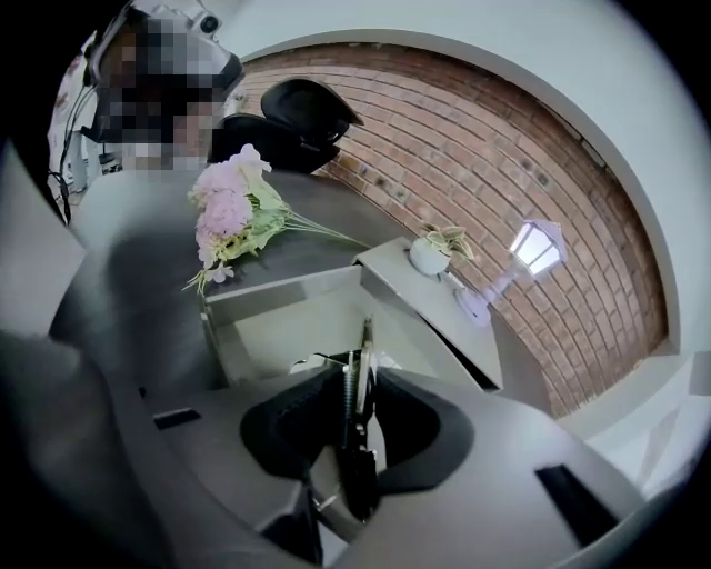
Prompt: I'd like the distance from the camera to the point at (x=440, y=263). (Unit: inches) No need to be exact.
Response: I'd say 9 inches.

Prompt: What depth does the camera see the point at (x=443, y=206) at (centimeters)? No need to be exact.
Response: The depth is 52 centimeters.

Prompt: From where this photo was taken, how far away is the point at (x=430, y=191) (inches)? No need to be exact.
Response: Close to 21 inches.

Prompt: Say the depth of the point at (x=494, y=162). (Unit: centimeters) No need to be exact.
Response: 38 centimeters.

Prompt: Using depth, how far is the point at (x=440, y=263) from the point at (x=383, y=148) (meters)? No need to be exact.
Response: Roughly 0.60 meters in a straight line.

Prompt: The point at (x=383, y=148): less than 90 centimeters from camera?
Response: yes

